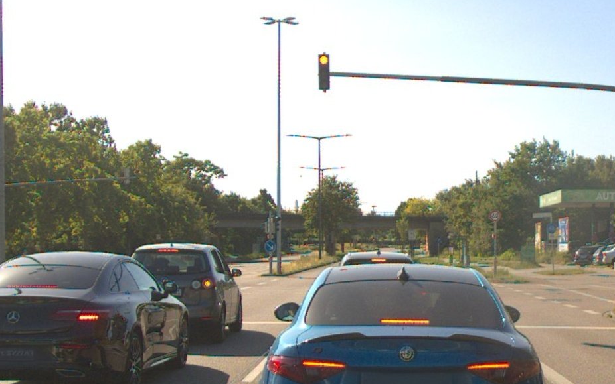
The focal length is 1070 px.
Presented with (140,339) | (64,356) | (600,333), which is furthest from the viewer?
(600,333)

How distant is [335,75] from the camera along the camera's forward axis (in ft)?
86.6

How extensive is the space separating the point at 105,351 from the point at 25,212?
6645 centimetres

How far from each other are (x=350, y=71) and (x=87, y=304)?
1655 cm

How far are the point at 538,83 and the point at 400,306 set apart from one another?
20.8 meters

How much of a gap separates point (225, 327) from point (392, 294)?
37.8ft

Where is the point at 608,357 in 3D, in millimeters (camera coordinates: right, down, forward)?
(4523, 2374, 15749)

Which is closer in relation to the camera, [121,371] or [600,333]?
[121,371]

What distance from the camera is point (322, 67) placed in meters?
26.1

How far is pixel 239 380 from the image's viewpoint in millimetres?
12653

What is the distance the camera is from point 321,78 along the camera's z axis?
26.2 meters

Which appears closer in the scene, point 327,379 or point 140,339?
point 327,379

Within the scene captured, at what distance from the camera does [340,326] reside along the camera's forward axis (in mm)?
6374

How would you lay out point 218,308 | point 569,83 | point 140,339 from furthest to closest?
point 569,83, point 218,308, point 140,339

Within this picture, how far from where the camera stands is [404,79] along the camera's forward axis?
26249mm

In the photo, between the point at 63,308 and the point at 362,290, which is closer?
the point at 362,290

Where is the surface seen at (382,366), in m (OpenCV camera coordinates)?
(0.43, 0.95, 6.04)

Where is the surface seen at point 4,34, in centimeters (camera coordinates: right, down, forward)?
(-765, -379, 2832)

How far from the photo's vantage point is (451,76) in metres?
26.2

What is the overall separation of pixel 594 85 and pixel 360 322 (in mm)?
21190

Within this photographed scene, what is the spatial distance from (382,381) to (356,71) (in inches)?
806

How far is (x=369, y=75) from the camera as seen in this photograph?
2636 cm

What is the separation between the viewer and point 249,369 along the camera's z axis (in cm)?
1362
